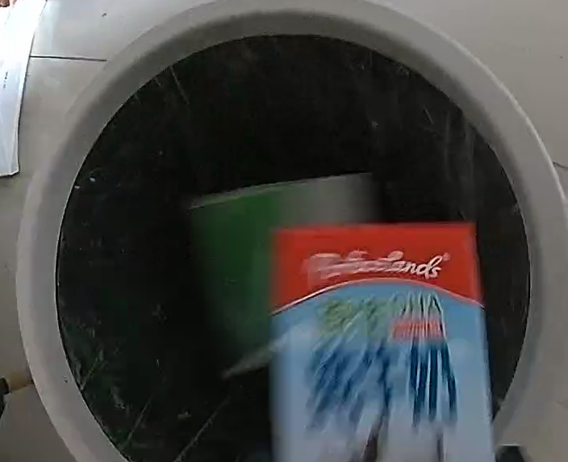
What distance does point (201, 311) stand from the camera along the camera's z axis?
0.30 metres

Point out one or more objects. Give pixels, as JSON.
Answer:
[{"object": "green box", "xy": [231, 258]}]

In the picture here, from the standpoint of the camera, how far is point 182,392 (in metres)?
0.27

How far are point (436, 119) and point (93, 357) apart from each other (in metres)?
0.20

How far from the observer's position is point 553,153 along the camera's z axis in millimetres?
364

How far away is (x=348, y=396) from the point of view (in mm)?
91

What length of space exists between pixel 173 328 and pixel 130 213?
72mm

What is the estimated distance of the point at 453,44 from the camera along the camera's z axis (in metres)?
0.15

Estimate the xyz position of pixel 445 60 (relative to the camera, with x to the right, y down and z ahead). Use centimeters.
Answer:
(5.0, -5.8, 15.2)

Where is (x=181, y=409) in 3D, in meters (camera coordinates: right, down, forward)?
(-0.059, 0.094, 0.257)

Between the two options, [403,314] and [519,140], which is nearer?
[403,314]

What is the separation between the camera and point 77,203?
0.760ft

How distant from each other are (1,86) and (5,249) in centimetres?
21.2

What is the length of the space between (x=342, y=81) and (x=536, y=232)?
109 mm

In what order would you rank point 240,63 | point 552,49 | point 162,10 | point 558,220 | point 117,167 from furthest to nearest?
1. point 162,10
2. point 552,49
3. point 117,167
4. point 240,63
5. point 558,220

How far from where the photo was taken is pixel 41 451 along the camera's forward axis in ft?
1.87

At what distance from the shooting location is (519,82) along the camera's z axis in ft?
1.23
